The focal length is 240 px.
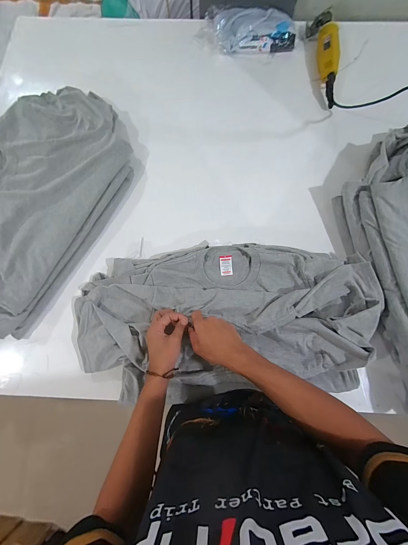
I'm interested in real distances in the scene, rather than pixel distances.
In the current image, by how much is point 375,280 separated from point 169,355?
1.596ft

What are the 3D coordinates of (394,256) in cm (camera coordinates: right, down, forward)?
(42.7, -3.6, 53.0)

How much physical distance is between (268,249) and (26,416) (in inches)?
64.12

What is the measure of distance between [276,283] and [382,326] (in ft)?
0.861

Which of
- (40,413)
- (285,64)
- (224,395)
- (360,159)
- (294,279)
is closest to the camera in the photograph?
(224,395)

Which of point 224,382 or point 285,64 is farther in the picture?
point 285,64

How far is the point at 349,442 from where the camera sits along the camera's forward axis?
342mm

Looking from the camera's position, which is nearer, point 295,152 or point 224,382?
point 224,382

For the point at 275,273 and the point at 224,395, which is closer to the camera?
the point at 224,395

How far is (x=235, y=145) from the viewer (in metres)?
0.726

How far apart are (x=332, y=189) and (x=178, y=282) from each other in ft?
1.647

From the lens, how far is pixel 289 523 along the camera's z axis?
0.218 m

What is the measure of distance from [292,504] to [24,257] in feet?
2.209

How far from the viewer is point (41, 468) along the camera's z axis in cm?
125.0

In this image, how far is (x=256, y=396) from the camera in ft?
1.604

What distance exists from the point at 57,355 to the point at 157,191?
0.502 m

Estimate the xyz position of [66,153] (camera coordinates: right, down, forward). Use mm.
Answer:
(-355, -306, 608)

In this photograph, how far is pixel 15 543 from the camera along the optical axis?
1.021m

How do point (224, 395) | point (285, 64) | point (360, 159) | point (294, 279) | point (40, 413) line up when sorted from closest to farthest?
point (224, 395) < point (294, 279) < point (360, 159) < point (285, 64) < point (40, 413)

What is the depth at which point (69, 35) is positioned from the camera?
798mm

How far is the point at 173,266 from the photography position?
58.5 cm

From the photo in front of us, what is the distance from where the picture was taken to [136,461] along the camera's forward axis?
0.382 metres

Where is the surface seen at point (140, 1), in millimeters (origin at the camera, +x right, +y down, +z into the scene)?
(-386, -1641, 1432)
